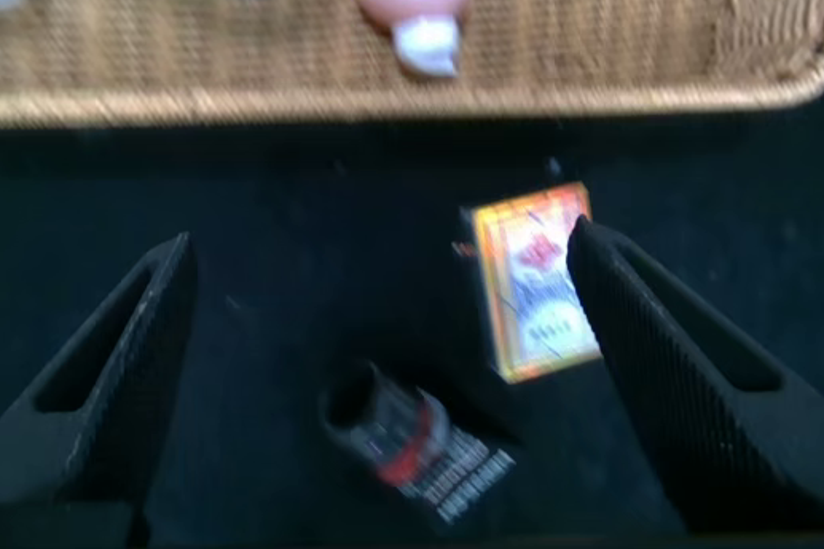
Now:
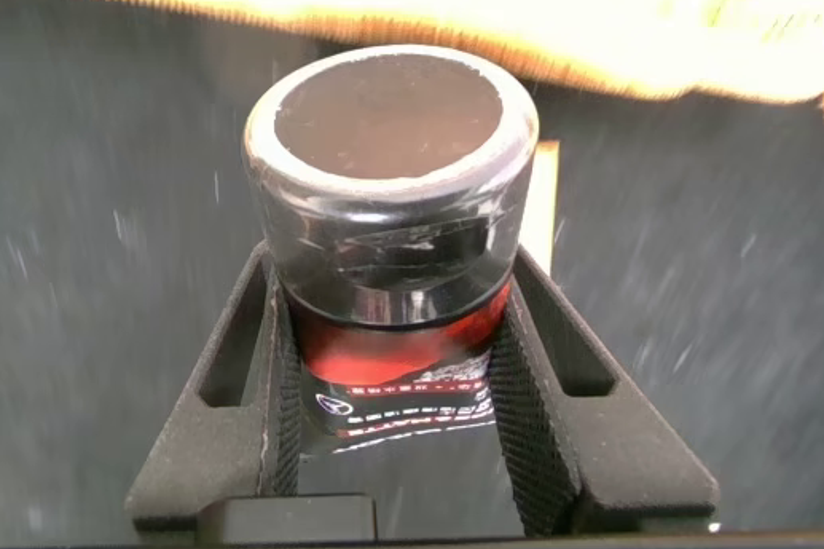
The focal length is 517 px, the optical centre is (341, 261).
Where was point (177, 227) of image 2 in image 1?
[275, 300]
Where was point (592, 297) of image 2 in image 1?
hidden
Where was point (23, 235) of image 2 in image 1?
hidden
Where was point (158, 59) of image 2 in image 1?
[245, 172]
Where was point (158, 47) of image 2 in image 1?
[244, 162]
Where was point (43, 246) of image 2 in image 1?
hidden
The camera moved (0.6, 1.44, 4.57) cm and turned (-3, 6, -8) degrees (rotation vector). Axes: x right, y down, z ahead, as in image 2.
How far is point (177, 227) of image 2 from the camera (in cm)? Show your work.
Match in image 1: (275, 300)
Lens distortion: small
Without the rotation = (275, 300) rotated by (3, -6, 8) degrees = (216, 260)
Shift in x = 216 - 177 = 39 px
Pixels from centre = 216 - 341 = -125 px
Depth = (focal length × move right - pixels from centre × move ahead) / shift = (517 × 0.6 - (-125) × 4.57) / 39 = (310.2 - (-571.25)) / 39 = 881.45 / 39 = 22.6 cm
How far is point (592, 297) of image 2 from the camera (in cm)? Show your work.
Match in image 1: hidden, so can't triangulate
Depth ≈ 28.1 cm
